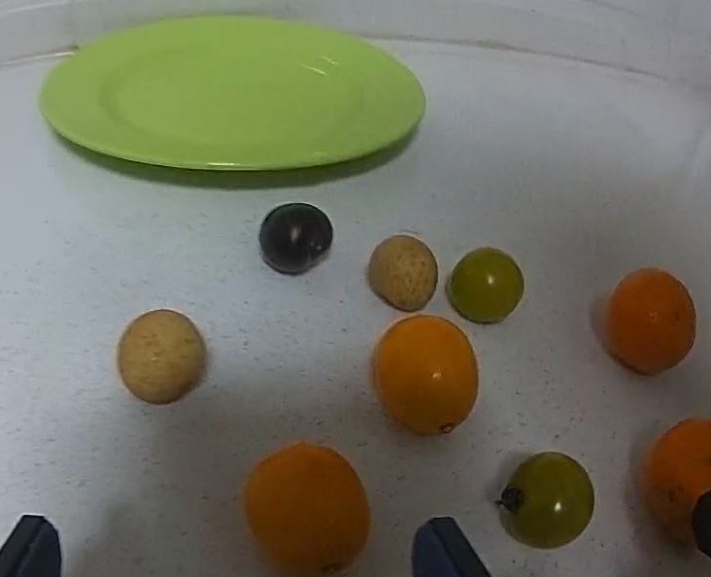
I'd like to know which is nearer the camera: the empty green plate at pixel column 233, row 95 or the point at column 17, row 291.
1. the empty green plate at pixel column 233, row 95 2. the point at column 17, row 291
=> 2
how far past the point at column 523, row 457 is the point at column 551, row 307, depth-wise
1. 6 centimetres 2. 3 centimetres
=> 1
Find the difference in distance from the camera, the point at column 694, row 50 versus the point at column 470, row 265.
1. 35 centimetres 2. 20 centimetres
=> 1
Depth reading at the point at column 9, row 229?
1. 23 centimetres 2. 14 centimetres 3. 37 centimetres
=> 1
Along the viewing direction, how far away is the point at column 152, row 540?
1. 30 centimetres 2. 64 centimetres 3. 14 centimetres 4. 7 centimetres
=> 3
